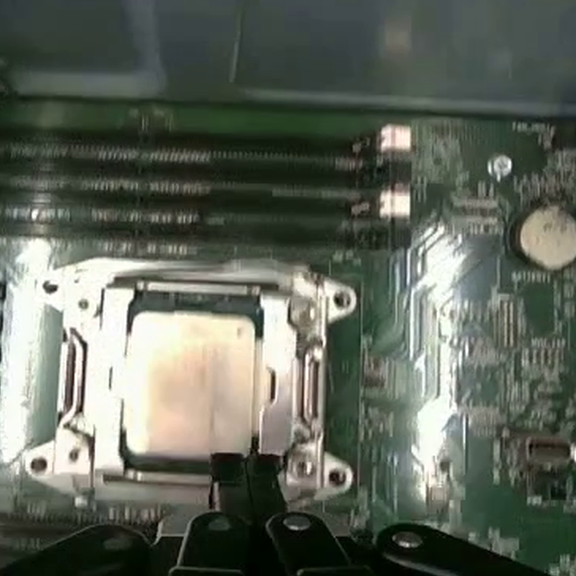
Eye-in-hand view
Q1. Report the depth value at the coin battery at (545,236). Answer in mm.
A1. Somewhere near 200 millimeters.

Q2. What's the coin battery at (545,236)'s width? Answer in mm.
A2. Around 21 millimeters across.

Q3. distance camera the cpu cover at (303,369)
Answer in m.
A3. Maybe 0.195 meters.

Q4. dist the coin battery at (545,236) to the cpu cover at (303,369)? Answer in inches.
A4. approx 3.5 inches

